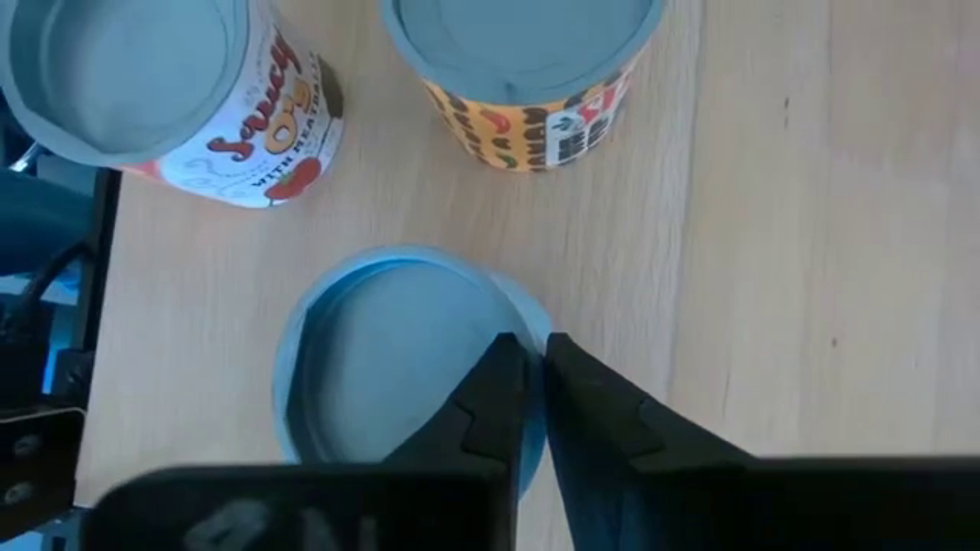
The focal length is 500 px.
does the red-lettered white-label can seen at x=169, y=94 fall within 56 millimeters of gripper tips

no

Suppose you drive the end effector forward by 10 millimeters. Would you still come up short of the yellow-patterned can seen at x=527, y=69?

yes

You're looking through the wrist camera. How would you move to aim straight at the yellow-patterned can seen at x=527, y=69 in millimeters? Use a full sentence.

The horizontal and vertical correction to target the yellow-patterned can seen at x=527, y=69 is 2 millimeters to the left and 59 millimeters up.

